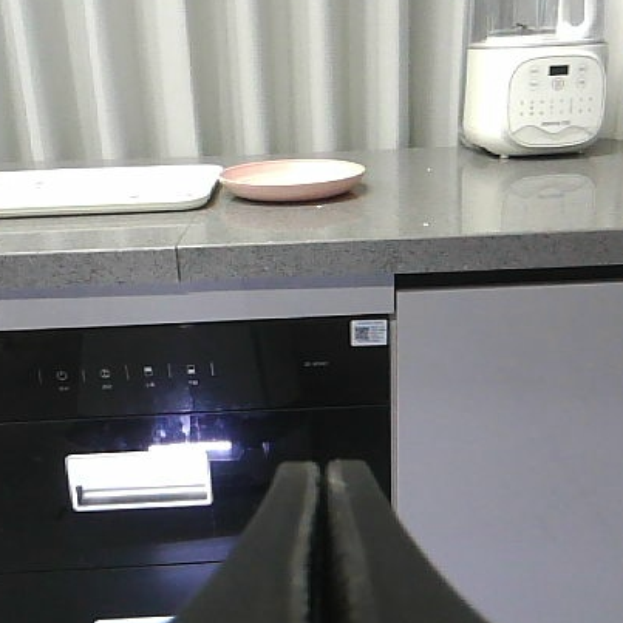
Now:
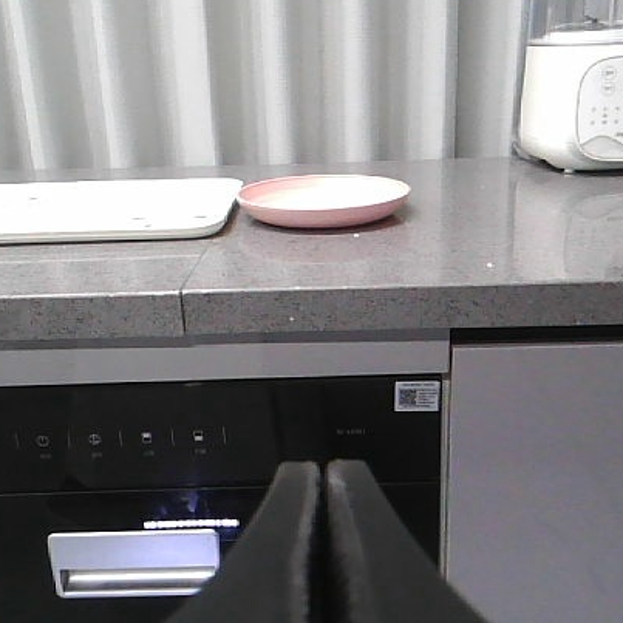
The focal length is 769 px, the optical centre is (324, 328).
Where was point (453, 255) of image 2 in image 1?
[399, 220]
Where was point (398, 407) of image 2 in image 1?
[354, 342]
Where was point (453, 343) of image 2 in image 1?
[397, 288]
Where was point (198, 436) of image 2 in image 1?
[191, 370]
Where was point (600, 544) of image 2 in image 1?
[521, 455]
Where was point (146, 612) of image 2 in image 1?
[147, 524]
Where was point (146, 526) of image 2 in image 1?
[148, 447]
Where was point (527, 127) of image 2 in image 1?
[469, 119]
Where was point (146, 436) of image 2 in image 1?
[147, 370]
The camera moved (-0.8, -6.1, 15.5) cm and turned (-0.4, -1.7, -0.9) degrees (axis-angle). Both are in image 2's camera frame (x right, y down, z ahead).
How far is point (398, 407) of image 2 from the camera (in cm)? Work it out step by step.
Match in image 1: (354, 342)
Lens distortion: small
Without the rotation = (354, 342) rotated by (0.4, 1.7, 0.9) degrees = (377, 337)
Disparity in y = 337 - 407 = -70 px
Pixels from centre = 337 - 328 = 9 px
Depth = (focal length · move down - pixels from centre · move ahead) / disparity = (769 · (-6.1) - 9 · 15.5) / (-70) = (-4690.9 - 139.5) / (-70) = -4830.4 / (-70) = 69.0 cm
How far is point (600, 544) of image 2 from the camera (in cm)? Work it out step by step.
Match in image 1: (521, 455)
Lens distortion: small
Without the rotation = (521, 455) rotated by (0.4, 1.7, 0.9) degrees = (543, 454)
Disparity in y = 454 - 544 = -90 px
Pixels from centre = 454 - 328 = 126 px
Depth = (focal length · move down - pixels from centre · move ahead) / disparity = (769 · (-6.1) - 126 · 15.5) / (-90) = (-4690.9 - 1953) / (-90) = -6643.9 / (-90) = 73.8 cm
